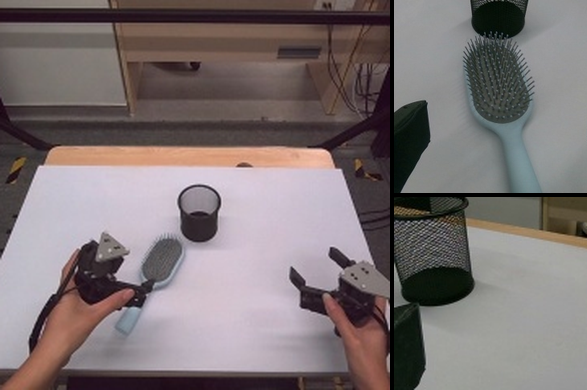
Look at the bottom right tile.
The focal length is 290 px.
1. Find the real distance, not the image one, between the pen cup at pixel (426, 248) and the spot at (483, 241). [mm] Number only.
198
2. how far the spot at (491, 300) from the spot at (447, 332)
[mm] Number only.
65
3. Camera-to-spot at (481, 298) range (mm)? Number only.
321
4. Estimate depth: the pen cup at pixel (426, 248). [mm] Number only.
283
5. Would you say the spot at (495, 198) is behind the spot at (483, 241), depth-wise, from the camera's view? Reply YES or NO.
YES
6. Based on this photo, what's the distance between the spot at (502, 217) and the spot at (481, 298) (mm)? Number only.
1416
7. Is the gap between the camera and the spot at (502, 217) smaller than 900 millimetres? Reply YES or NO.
NO
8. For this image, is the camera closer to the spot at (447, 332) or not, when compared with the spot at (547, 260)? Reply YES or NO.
YES
